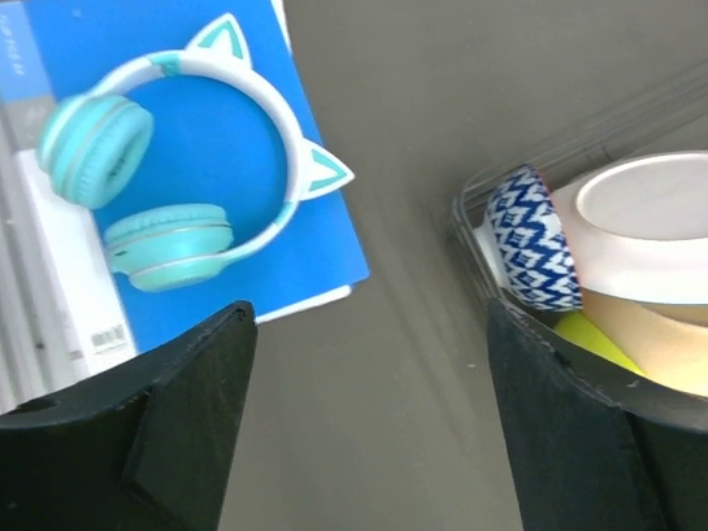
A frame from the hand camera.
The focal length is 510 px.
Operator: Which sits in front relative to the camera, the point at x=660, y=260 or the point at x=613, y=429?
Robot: The point at x=613, y=429
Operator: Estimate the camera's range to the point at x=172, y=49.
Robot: Approximately 43 centimetres
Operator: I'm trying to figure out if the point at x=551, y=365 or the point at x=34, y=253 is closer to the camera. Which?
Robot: The point at x=551, y=365
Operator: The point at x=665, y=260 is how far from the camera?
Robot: Approximately 31 centimetres
